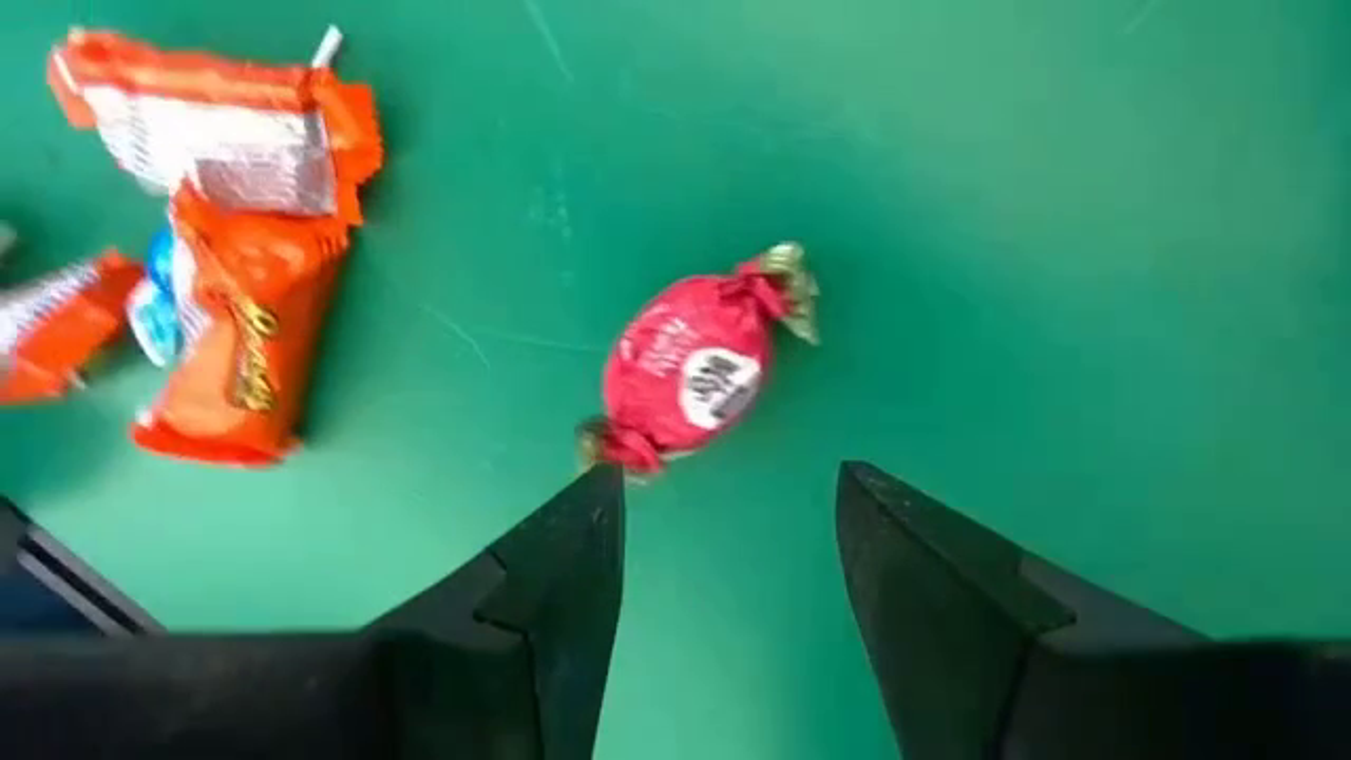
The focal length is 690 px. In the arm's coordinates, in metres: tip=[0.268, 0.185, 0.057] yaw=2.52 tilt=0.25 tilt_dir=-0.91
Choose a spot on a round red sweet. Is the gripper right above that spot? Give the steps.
Round red sweet: pixel (697, 364)
Spot straight below the gripper: (775, 390)
Gap right in the image ~ -0.015 m
Gap up in the image ~ 0.012 m
Image right, in the arm's axes = (cos(yaw), sin(yaw)) = (cos(2.52), sin(2.52)) = (-0.813, 0.582)
Image up, in the arm's axes = (-sin(yaw), cos(yaw)) = (-0.582, -0.813)
Move = gap right * image right + gap up * image up = -0.015 * (-0.813, 0.582) + 0.012 * (-0.582, -0.813) = (0.005, -0.018) m
New position = tip + move = (0.268, 0.185) + (0.005, -0.018) = (0.273, 0.167) m
Length of the move = sqrt(0.005**2 + (-0.018)**2) = 0.019 m
Lined up (within 0.02 m)? 0.019 < 0.02, so yes
